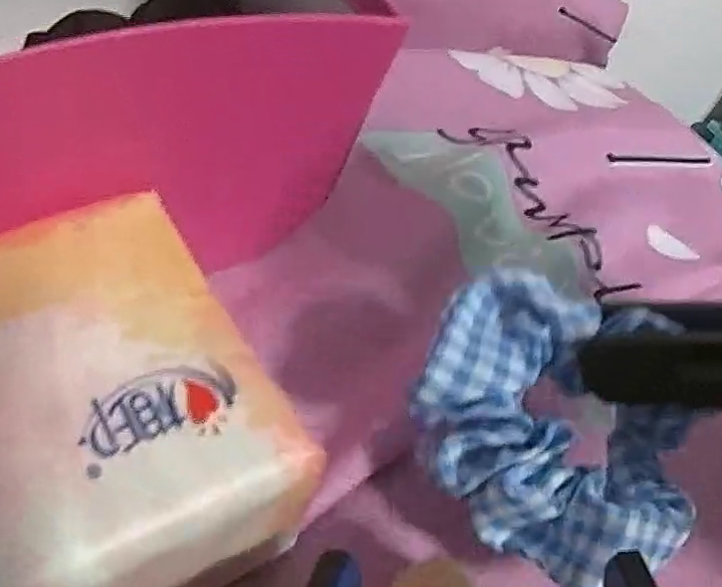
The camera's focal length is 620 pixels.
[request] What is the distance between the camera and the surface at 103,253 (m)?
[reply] 0.127m
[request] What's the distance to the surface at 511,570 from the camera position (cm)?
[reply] 15.6cm
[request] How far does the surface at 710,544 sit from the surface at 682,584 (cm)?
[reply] 2.5cm
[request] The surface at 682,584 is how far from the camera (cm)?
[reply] 16.5cm
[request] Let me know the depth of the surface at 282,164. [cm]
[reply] 17.7cm
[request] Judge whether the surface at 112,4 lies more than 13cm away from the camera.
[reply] Yep
